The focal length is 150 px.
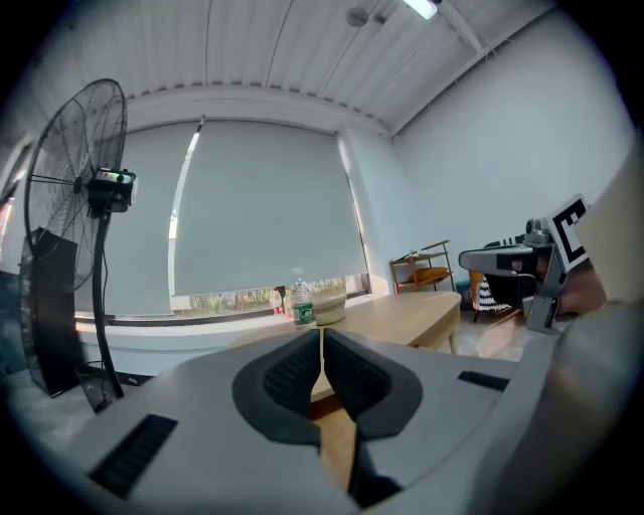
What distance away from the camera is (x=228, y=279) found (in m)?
1.131

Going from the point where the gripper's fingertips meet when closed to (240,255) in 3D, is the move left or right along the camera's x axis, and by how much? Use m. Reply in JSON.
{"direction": "left", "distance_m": 0.692}

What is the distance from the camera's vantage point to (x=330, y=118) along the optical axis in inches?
71.57

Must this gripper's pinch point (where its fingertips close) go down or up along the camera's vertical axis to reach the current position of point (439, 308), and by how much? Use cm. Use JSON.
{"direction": "down", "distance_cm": 16.6}

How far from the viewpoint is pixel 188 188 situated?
3.625 ft

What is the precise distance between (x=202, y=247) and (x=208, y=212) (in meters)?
0.325

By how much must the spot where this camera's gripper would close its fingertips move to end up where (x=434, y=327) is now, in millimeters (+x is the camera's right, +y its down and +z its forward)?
(342, 177, 275)

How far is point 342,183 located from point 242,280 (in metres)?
1.610

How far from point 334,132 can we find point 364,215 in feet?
5.020

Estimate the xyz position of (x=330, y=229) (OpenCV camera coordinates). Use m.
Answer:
(0.095, -0.255, 1.619)

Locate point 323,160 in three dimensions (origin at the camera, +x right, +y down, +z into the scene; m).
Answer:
(0.024, -1.222, 1.820)

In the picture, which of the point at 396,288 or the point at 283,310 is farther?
the point at 396,288

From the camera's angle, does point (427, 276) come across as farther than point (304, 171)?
No

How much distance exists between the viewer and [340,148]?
2003mm

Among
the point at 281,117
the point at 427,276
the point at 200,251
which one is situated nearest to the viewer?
the point at 200,251

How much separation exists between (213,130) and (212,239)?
1.424 meters

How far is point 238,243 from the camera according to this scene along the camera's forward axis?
4.007 ft

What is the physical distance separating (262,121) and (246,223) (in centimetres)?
152.5

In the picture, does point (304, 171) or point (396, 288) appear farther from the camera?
point (304, 171)

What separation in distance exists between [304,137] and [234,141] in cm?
91.5

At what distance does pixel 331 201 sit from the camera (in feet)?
5.614

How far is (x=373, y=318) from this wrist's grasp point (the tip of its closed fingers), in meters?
0.573

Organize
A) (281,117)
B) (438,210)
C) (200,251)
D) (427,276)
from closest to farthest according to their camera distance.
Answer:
(200,251), (427,276), (281,117), (438,210)

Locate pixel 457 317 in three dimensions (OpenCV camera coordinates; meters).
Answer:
(0.587, 0.277, 0.504)

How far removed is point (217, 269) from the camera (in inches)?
43.65

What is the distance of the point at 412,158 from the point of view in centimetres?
214.4

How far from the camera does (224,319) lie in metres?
1.121
